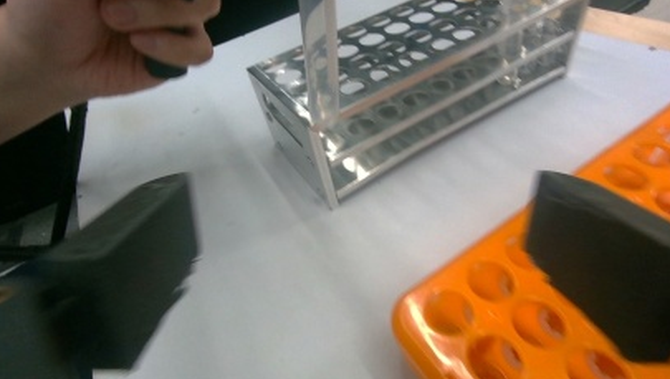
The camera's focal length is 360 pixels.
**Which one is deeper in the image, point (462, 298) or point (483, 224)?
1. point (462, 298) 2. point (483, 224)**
2. point (483, 224)

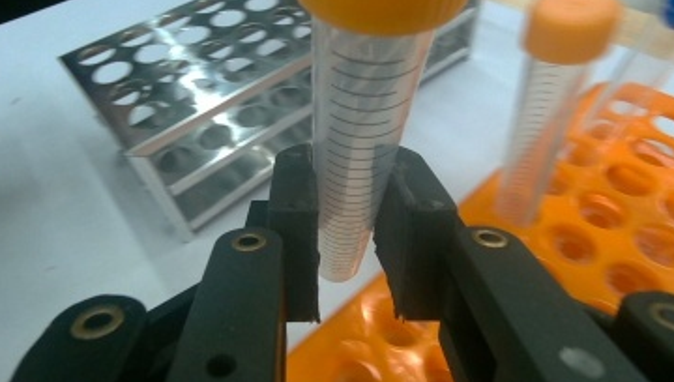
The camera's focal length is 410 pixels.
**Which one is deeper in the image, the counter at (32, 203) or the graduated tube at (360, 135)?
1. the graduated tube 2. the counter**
2. the counter

